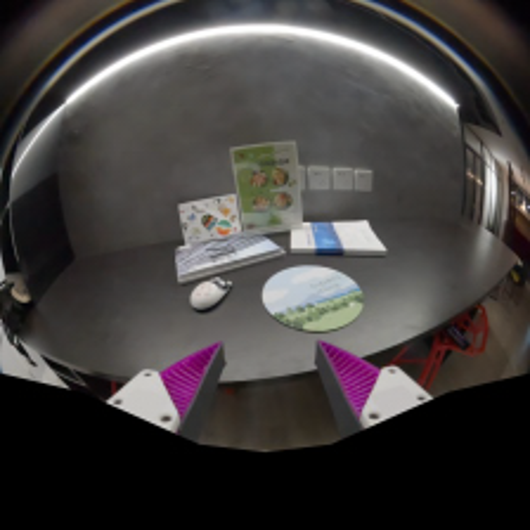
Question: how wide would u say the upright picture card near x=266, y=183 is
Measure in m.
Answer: Roughly 0.214 m.

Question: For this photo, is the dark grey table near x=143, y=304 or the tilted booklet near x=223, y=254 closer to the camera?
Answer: The dark grey table sits closer.

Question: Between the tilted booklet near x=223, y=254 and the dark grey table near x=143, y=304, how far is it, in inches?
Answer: Around 10.7 in.

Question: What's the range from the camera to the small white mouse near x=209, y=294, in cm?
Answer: The camera is 40.6 cm from the small white mouse near x=209, y=294.

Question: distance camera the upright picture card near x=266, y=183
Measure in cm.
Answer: Roughly 64.9 cm.

